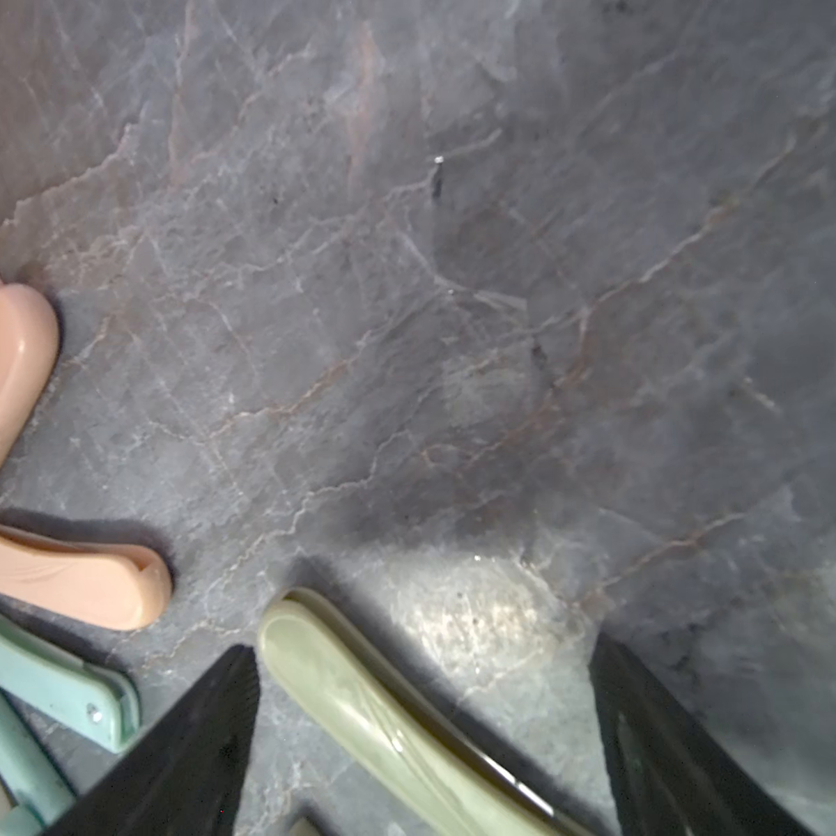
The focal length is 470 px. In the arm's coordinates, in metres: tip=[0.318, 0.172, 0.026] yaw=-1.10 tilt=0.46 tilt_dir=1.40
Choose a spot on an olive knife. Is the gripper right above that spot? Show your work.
Olive knife: at (372, 723)
Spot straight below the gripper: (442, 637)
Error right in the image ≈ -0.015 m
Error up in the image ≈ -0.020 m
Image right, in the arm's axes = (cos(yaw), sin(yaw)) = (cos(-1.10), sin(-1.10)) = (0.454, -0.891)
Image up, in the arm's axes = (-sin(yaw), cos(yaw)) = (0.891, 0.454)
Move = error right × image right + error up × image up = -0.015 × (0.454, -0.891) + (-0.020) × (0.891, 0.454) = (-0.025, 0.004) m
Target = tip + move = (0.318, 0.172) + (-0.025, 0.004) = (0.293, 0.176) m
Length of the move = √((-0.025)² + 0.004²) = 0.025 m
Lined up (within 0.02 m)? 0.025 ≥ 0.02, so no
